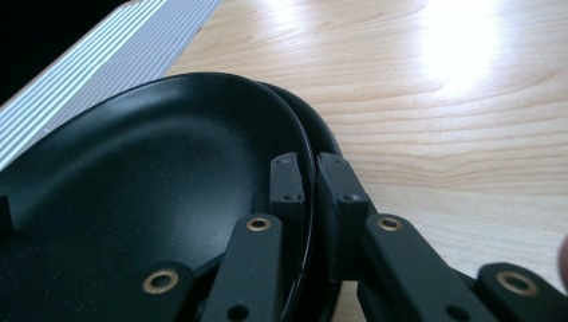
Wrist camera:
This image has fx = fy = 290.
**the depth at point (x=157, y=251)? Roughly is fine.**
Approximately 15 centimeters.

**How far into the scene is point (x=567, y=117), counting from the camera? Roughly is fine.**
Approximately 14 centimeters.

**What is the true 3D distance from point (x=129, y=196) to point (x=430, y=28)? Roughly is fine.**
Approximately 24 centimeters.

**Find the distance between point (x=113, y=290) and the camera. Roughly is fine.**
Approximately 14 centimeters.

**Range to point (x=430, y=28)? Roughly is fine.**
Approximately 22 centimeters.

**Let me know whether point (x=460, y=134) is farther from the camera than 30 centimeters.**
No.

